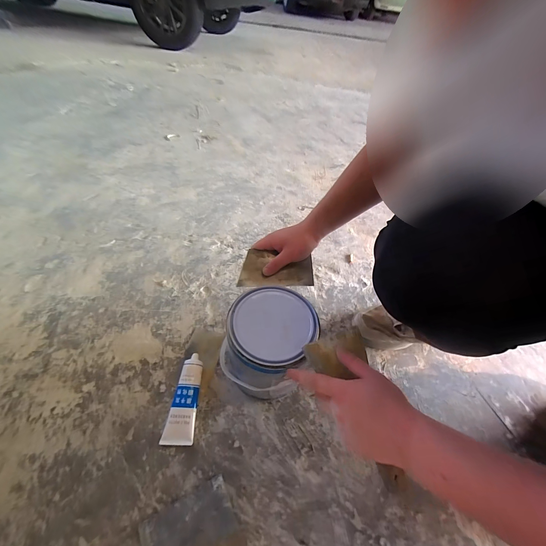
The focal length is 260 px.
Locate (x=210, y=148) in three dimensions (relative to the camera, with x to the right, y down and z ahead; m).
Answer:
(-0.281, -0.561, 1.147)

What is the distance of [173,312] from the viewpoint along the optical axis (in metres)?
0.602

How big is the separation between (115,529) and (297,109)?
1995 millimetres

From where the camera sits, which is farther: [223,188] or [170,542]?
[223,188]

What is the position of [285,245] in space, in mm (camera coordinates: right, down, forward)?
(24, -52, 471)

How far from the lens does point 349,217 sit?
0.483m

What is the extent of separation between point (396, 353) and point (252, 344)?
367mm

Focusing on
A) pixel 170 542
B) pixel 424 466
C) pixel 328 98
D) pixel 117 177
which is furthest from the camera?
pixel 328 98

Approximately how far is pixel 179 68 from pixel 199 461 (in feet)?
8.430

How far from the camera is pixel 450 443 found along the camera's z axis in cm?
25.2

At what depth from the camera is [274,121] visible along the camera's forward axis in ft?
4.746

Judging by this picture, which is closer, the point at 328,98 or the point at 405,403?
the point at 405,403

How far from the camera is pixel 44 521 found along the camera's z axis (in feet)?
1.200

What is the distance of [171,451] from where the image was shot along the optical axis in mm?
431

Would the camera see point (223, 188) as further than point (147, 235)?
Yes

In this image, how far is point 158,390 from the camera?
1.609 ft

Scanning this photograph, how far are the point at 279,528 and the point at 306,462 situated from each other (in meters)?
0.091

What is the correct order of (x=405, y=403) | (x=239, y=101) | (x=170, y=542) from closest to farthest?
(x=405, y=403) < (x=170, y=542) < (x=239, y=101)

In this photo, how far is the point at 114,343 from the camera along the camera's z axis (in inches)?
21.43

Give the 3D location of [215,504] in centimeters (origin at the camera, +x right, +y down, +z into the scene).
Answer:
(-8.5, 34.3, 38.8)

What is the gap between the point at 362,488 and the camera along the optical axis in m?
0.419

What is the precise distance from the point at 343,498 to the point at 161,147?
1306mm

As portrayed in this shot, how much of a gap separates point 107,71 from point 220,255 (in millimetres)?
1900
